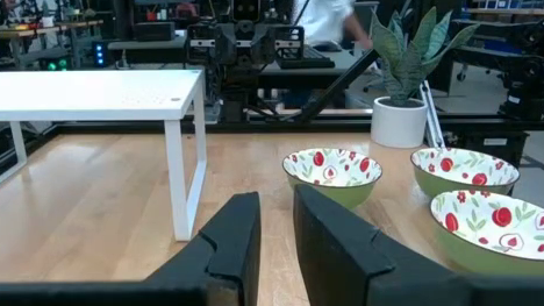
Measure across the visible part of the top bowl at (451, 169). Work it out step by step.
Physical span: about 12.7 cm
Opposite edges: (415, 173), (516, 168)
Apparent span = sqrt((516 - 415)^2 + (173 - 168)^2) = 101 px
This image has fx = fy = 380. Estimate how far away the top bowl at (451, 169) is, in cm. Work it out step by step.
Depth = focal length * physical span / apparent span = 380 * 12.7 / 101 = 47.8 cm
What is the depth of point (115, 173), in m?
0.587
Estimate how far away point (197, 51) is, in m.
0.592
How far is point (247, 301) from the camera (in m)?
0.067
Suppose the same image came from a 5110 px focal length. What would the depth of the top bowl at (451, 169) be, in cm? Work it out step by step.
Depth = focal length * physical span / apparent span = 5110 * 12.7 / 101 = 642.5 cm
